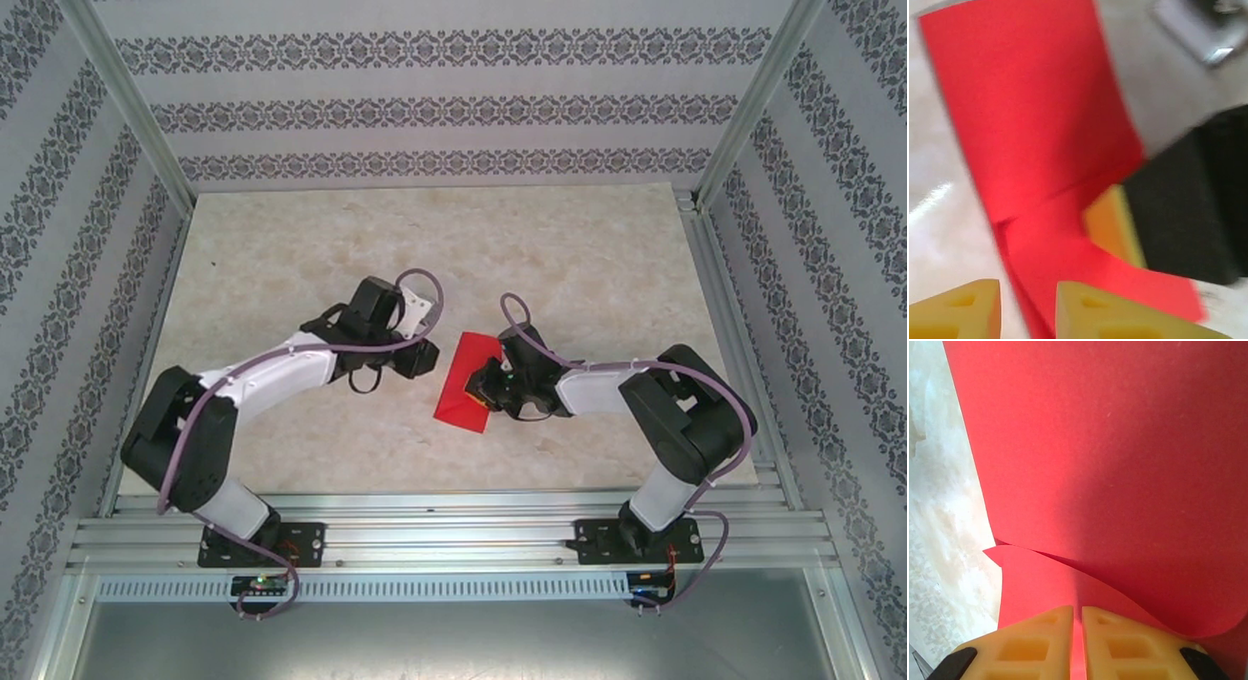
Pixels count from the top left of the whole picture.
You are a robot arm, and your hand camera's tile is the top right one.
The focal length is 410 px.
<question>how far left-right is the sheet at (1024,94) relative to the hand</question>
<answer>About 0.3 centimetres to the left, I think.</answer>
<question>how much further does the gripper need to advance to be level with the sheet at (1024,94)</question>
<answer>Still 12.7 centimetres.</answer>
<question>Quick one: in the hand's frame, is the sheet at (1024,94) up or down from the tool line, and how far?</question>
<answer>0.6 centimetres up in the tool frame.</answer>
